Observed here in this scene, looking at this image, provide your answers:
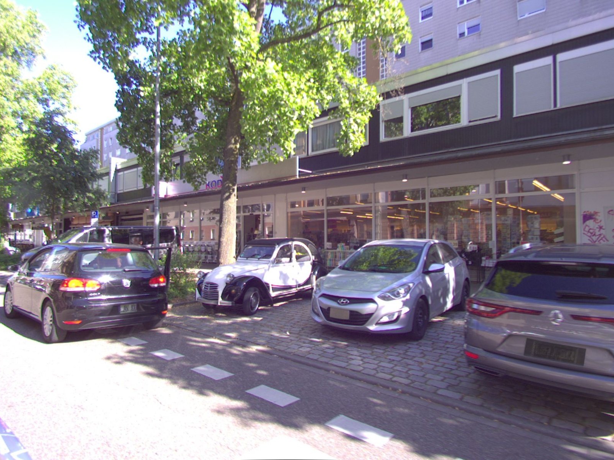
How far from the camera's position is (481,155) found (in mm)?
10552

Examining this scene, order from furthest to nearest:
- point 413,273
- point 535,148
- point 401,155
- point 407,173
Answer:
point 401,155 → point 407,173 → point 535,148 → point 413,273

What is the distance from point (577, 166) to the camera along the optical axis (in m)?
10.9

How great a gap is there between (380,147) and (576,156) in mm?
6201

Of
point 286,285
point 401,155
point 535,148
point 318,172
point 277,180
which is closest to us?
point 286,285

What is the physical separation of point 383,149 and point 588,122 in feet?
20.5

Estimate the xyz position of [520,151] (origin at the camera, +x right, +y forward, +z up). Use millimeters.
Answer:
(5467, 10037, 1963)

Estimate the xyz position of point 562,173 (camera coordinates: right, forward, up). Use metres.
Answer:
(7.26, 11.18, 1.56)

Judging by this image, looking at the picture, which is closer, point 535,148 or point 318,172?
point 535,148

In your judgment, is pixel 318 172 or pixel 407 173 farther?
pixel 318 172

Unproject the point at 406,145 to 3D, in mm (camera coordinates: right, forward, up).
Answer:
(3639, 14170, 3030)

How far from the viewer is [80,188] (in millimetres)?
21052

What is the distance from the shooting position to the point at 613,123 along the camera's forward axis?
10472mm

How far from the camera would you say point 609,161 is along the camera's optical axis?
10.5 metres

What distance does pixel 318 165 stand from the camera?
16.8m

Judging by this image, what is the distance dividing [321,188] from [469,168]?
6.07 m

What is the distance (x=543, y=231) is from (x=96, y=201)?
66.9ft

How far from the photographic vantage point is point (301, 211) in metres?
17.4

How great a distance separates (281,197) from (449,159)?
8925 mm

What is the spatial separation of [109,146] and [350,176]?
7881cm

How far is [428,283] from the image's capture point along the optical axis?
241 inches

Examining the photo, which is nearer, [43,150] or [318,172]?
[318,172]

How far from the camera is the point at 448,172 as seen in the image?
1270 cm
